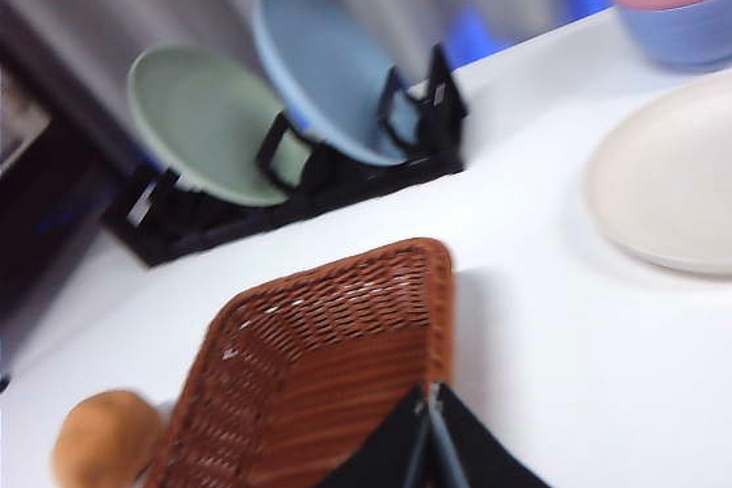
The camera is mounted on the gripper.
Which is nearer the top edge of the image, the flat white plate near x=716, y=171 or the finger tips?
the flat white plate near x=716, y=171
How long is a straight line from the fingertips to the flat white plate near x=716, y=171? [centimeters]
37.2 cm
